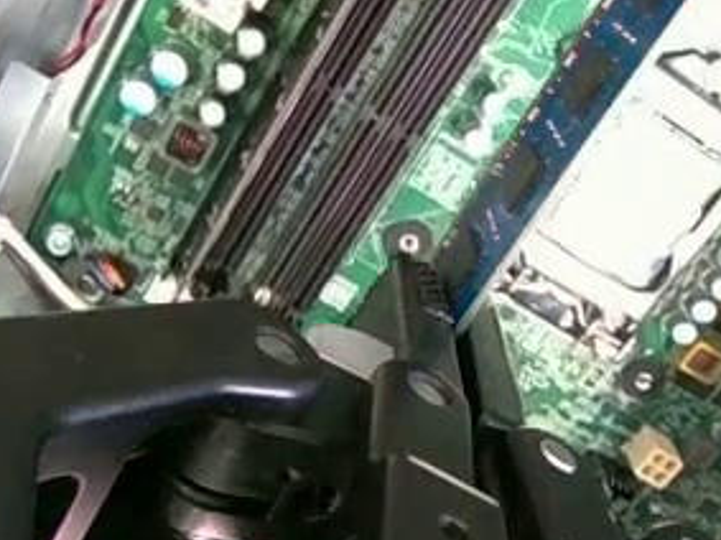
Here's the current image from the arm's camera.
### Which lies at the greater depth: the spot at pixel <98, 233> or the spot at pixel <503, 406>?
the spot at pixel <98, 233>

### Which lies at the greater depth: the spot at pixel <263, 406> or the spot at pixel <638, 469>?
the spot at pixel <638, 469>

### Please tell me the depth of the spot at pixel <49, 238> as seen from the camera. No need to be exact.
25 centimetres

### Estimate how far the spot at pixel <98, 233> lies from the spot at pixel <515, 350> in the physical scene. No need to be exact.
11 centimetres

